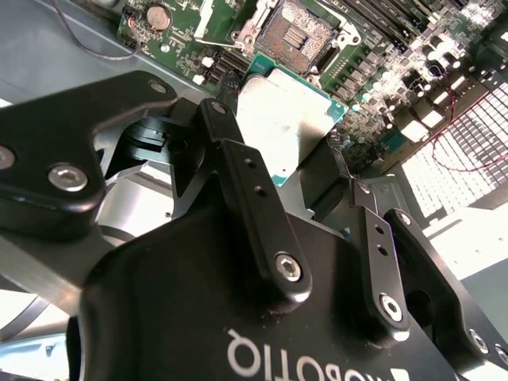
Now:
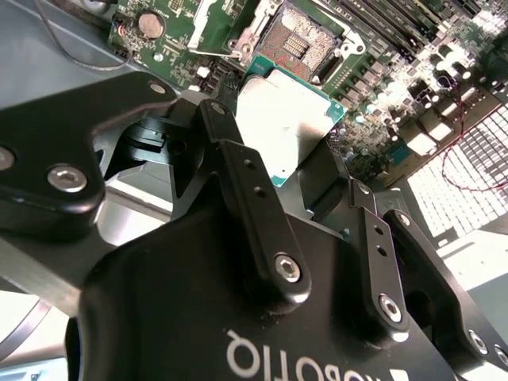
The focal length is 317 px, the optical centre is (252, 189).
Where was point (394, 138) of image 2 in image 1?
[389, 126]
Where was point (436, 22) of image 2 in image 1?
[426, 14]
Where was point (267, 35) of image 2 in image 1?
[268, 27]
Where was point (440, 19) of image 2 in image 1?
[430, 11]
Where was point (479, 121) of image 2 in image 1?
[468, 108]
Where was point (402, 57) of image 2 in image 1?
[395, 48]
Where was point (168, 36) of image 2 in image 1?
[175, 27]
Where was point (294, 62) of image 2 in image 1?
[293, 52]
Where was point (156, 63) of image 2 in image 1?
[163, 53]
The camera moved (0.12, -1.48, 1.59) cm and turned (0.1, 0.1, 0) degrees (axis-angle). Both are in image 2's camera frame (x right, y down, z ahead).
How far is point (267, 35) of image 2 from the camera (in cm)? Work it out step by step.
Same point in image 1: (268, 27)
Lens distortion: small
With the camera's turn undone = (268, 27) rotated by (-0.1, -0.1, 0) degrees = (267, 28)
Disparity in y = 28 − 35 = -7 px, too small to triangulate
Depth ≈ 26.0 cm
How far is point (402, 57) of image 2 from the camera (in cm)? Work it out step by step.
Same point in image 1: (395, 48)
Lens distortion: small
With the camera's turn undone = (395, 48) rotated by (-0.1, -0.1, 0) degrees = (394, 49)
Disparity in x = 394 − 402 = -8 px, too small to triangulate
Depth ≈ 26.7 cm
